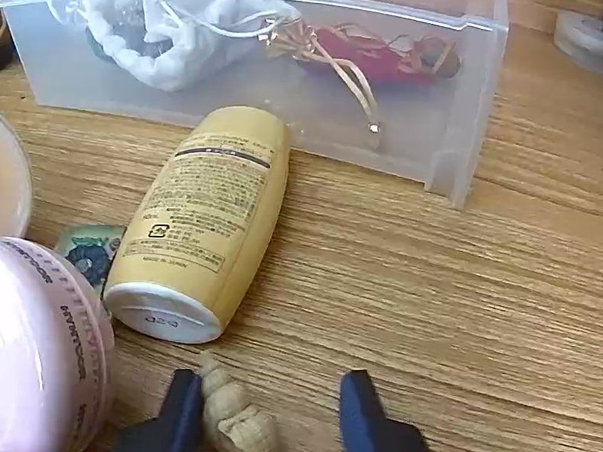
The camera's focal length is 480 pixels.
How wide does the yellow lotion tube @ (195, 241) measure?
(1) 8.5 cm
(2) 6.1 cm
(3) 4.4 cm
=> 3
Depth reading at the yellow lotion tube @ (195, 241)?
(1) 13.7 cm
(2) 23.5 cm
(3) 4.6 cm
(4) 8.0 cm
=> 1
